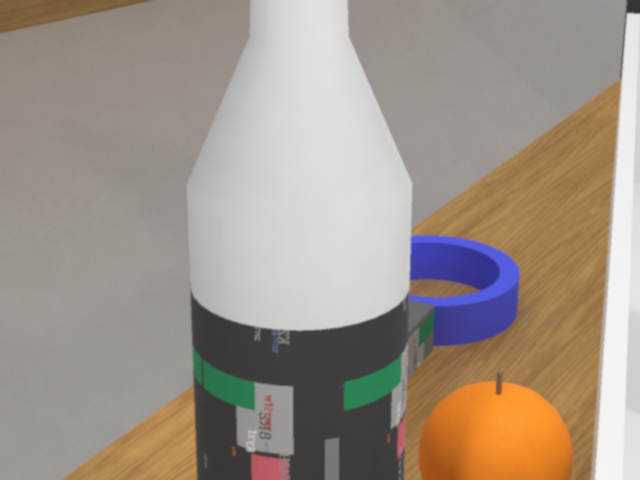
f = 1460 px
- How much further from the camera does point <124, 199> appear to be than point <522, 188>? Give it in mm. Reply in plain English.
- The extra depth of point <124, 199> over point <522, 188> is 1941 mm.
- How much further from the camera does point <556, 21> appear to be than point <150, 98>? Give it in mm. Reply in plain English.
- The extra depth of point <556, 21> over point <150, 98> is 696 mm.
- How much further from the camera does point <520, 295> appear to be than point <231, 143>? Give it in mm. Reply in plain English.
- The extra depth of point <520, 295> over point <231, 143> is 382 mm.
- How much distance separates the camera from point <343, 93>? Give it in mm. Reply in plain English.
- The camera sees point <343, 93> at a depth of 460 mm.
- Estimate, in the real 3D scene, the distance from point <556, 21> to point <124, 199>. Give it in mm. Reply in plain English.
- A straight line from point <556, 21> to point <124, 199> would be 1800 mm long.
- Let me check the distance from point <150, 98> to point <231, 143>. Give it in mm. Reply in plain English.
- Straight-line distance, point <150, 98> to point <231, 143>: 3146 mm.
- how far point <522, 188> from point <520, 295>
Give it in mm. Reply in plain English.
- The Euclidean distance from point <522, 188> to point <520, 295> measures 175 mm.
